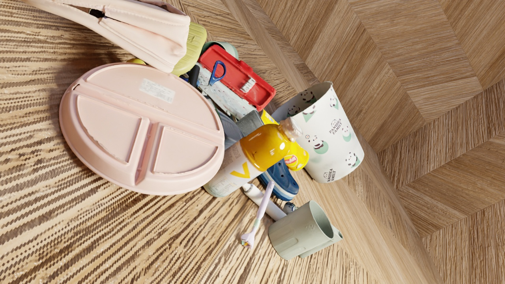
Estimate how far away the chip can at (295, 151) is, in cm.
98.7
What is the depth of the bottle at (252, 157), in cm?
60.8
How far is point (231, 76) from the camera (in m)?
0.826
